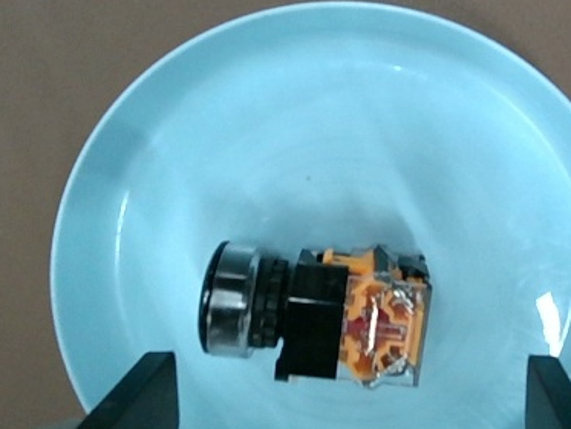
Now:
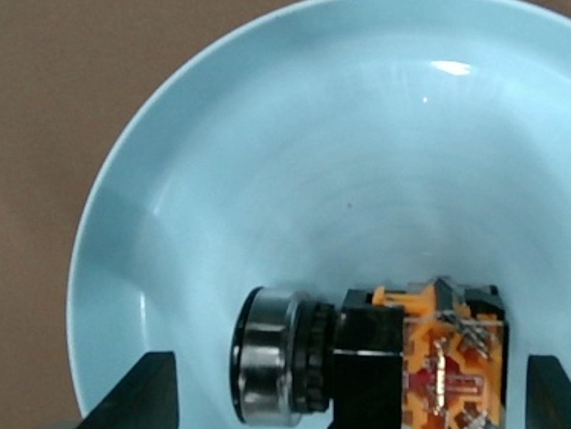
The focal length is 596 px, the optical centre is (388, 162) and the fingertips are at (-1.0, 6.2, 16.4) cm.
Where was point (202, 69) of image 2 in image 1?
[197, 50]
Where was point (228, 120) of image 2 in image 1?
[213, 95]
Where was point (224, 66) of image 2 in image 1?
[215, 50]
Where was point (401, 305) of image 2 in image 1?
[346, 265]
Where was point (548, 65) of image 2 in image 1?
[485, 81]
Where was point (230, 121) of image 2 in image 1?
[214, 97]
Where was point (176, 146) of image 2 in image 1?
[164, 112]
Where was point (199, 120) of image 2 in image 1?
[187, 92]
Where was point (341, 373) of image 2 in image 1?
[294, 318]
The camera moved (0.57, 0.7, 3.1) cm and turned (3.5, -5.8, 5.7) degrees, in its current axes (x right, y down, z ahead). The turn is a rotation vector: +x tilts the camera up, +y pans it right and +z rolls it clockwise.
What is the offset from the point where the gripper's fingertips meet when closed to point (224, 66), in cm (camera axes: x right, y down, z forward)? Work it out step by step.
Match in image 1: (215, 50)
Lens distortion: small
Corrected for the turn = (215, 50) rotated by (-3.5, 5.8, -5.7) degrees = (272, 104)
Parallax in x = 272 - 224 = 48 px
Pixels from centre = 272 - 388 = -116 px
Depth = (focal length × move right - pixels from centre × move ahead) / parallax = (596 × 0.57 - (-116) × 3.1) / 48 = (339.72 - (-359.6)) / 48 = 699.32 / 48 = 14.6 cm
Right of the camera = (x - centre x) × depth / focal length = (224 - 388) × 14.6 / 596 = -4.0 cm
Down from the camera = (y - centre y) × depth / focal length = (66 - 162) × 14.6 / 596 = -2.4 cm
Offset = (right, down, depth) - fingertips = (-4.0, -2.4, 14.6) - (-1.0, 6.2, 16.4) = (-3.0, -8.6, -1.8) cm
If I closed now, would that point be between the fingertips? no
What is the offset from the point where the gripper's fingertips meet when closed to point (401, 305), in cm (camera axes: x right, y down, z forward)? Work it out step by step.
Match in image 1: (346, 265)
Lens distortion: small, but there's too little parallax to triangulate reliably
Depth ≈ 15.2 cm
Right of the camera = (x - centre x) × depth / focal length = (401 - 388) × 15.2 / 596 = 0.3 cm
Down from the camera = (y - centre y) × depth / focal length = (305 - 162) × 15.2 / 596 = 3.6 cm
Offset = (right, down, depth) - fingertips = (0.3, 3.6, 15.2) - (-1.0, 6.2, 16.4) = (1.3, -2.6, -1.2) cm
If I closed now, would that point be between the fingertips? no
